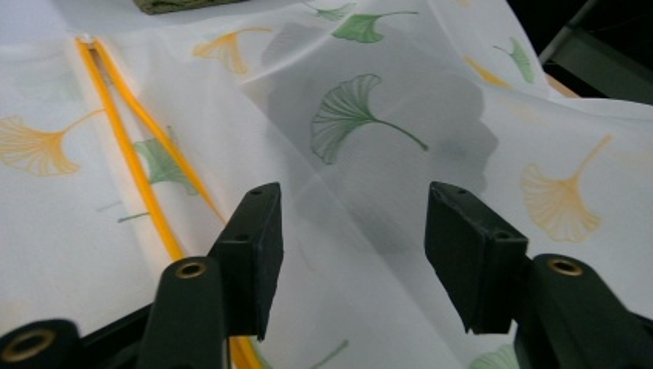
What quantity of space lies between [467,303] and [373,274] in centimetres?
11.1

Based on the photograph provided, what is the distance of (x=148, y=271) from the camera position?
16.3 centimetres

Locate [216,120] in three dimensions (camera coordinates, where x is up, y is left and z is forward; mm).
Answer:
(44, 73, 225)

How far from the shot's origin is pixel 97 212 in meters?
0.173

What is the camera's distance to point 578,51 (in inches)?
55.30

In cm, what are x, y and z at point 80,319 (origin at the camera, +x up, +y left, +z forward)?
(-5.8, 10.7, 14.5)

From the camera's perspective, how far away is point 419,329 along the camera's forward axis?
176mm

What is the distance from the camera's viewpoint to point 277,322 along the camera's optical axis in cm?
16.4

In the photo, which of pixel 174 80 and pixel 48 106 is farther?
pixel 174 80

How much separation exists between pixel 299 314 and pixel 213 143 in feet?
0.386

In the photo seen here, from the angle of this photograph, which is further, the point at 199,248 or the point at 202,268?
the point at 199,248

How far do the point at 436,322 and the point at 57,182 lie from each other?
0.709ft

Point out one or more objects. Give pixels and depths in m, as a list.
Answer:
- zipper (131, 154): 0.193 m

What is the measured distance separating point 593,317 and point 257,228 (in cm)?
6.5

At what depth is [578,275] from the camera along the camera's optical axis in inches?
2.56

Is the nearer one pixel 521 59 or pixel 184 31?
pixel 184 31

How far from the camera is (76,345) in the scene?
0.057 metres

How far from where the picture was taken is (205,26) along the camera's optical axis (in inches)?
11.18
